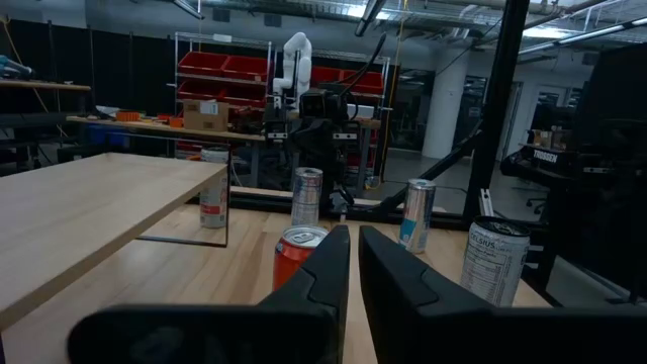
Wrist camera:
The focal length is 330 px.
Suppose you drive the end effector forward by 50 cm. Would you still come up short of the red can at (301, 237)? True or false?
false
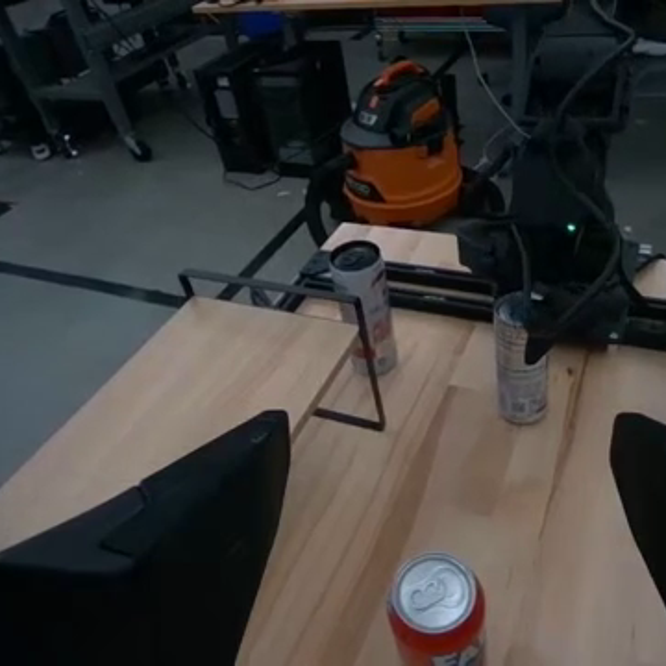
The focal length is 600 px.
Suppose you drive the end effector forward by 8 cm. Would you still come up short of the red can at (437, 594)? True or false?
true
